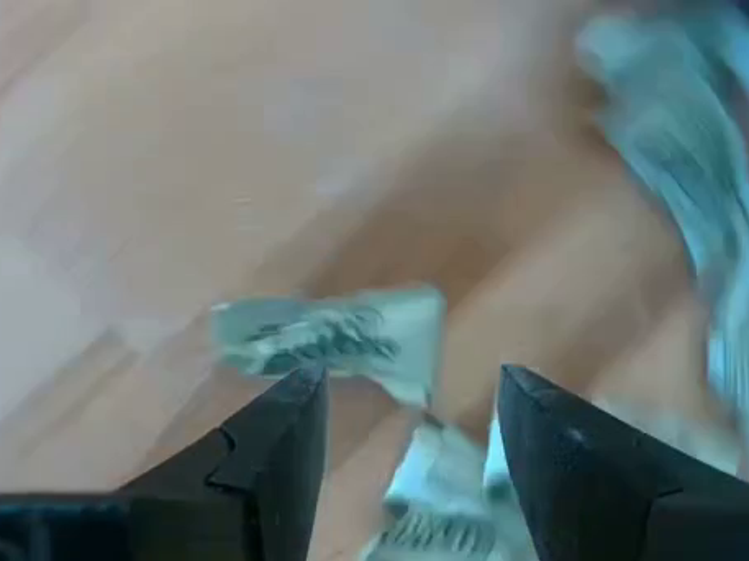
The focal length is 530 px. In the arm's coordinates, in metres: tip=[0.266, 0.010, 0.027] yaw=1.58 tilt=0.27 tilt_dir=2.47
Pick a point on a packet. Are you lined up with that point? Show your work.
Packet: pixel (328, 335)
Spot straight below the gripper: (398, 364)
Error right in the image ≈ -0.017 m
Error up in the image ≈ 0.008 m
Image right, in the arm's axes = (cos(yaw), sin(yaw)) = (cos(1.58), sin(1.58)) = (-0.009, 1.000)
Image up, in the arm's axes = (-sin(yaw), cos(yaw)) = (-1.000, -0.009)
Move = error right · image right + error up · image up = -0.017 · (-0.009, 1.000) + 0.008 · (-1.000, -0.009) = (-0.008, -0.017) m
Goal = tip + move = (0.266, 0.010) + (-0.008, -0.017) = (0.258, -0.007) m
Distance to move = √((-0.008)² + (-0.017)²) = 0.019 m
Lined up (within 0.02 m)? 0.019 < 0.02, so yes
